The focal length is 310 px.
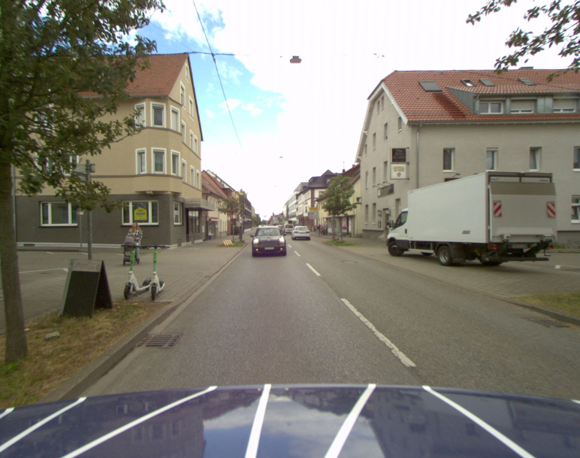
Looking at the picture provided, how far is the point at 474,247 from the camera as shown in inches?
397

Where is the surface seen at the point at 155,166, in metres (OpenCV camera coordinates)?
(-8.89, -4.06, 19.61)

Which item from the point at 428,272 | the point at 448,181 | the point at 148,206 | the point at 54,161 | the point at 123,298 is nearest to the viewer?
the point at 54,161

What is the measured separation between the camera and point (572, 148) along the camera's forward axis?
21.3 meters

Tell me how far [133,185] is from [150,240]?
12.3ft

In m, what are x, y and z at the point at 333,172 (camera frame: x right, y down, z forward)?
(9.15, -12.33, 68.54)

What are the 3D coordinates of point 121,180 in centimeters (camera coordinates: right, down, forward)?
(-1108, -319, 1940)

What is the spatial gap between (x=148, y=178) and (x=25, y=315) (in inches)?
585

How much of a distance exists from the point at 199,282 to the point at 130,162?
14036 millimetres

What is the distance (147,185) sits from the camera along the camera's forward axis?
19065 millimetres

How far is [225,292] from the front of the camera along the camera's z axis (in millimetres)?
7924

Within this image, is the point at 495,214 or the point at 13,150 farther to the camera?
the point at 495,214

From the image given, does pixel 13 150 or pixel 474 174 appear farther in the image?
pixel 474 174

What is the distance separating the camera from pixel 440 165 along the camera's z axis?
2067 cm

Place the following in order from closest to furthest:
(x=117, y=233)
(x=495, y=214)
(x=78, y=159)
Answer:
(x=78, y=159)
(x=495, y=214)
(x=117, y=233)

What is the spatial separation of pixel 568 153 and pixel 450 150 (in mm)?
7531

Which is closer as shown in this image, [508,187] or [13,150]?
[13,150]

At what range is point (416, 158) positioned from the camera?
67.3 ft

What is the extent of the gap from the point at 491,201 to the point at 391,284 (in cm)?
384

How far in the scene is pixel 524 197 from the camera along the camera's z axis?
9534 mm

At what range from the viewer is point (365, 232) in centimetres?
3106

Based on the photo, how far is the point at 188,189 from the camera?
79.0 ft

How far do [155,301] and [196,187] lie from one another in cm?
2172
